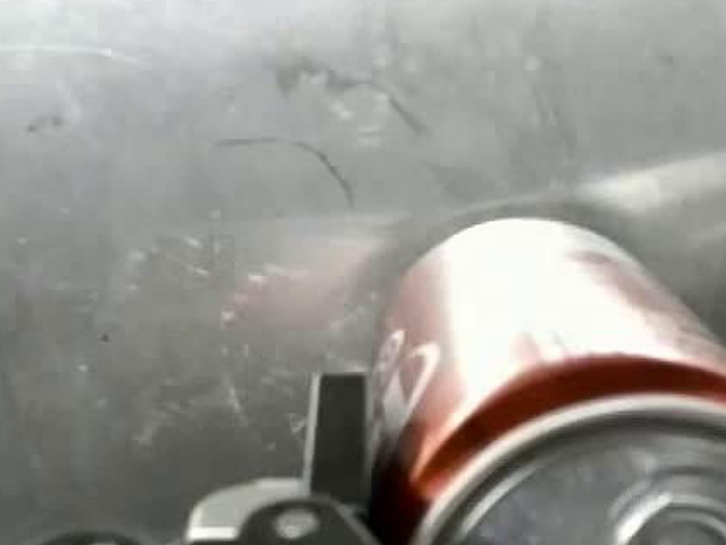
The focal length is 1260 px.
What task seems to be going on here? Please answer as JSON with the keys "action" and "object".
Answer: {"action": "pick up or put down", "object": "can"}
What distance separates pixel x=108, y=525 from pixel x=83, y=280? (in inches) Answer in JSON.
Answer: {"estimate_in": 2}
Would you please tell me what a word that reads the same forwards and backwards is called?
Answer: It is called a palindrome.
I need to know which of the spot at x=72, y=215 and the can at x=560, y=309 is farther from the camera. Answer in JSON.
Answer: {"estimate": "spot at x=72, y=215"}
I'm checking: pixel x=521, y=518 further than 3 inches from the camera? Answer in JSON.
Answer: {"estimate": true}
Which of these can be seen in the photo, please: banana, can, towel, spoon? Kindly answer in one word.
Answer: Can
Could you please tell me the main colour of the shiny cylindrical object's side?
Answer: Its side is mainly red, with bright white glare on it.
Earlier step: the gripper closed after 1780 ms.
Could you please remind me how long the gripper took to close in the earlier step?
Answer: The gripper closed after 1780 ms.
